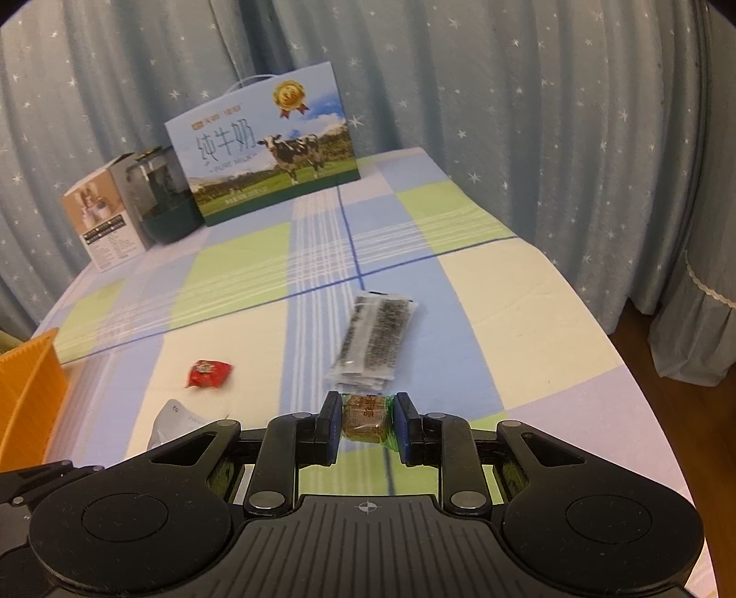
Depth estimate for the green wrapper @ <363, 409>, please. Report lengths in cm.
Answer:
The picture puts the green wrapper @ <363, 409> at a depth of 13.0 cm.
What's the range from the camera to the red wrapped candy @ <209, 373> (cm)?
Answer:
In camera coordinates, the red wrapped candy @ <209, 373> has a depth of 26.0 cm.
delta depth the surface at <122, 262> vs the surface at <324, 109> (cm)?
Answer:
From the camera, the surface at <122, 262> is more distant than the surface at <324, 109> by 9.6 cm.
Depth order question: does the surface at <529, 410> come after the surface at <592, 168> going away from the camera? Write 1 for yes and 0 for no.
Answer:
0
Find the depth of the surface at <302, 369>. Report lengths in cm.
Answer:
Measured from the camera, the surface at <302, 369> is 25.9 cm away.
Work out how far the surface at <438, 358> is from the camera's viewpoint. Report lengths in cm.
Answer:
The surface at <438, 358> has a depth from the camera of 23.9 cm.
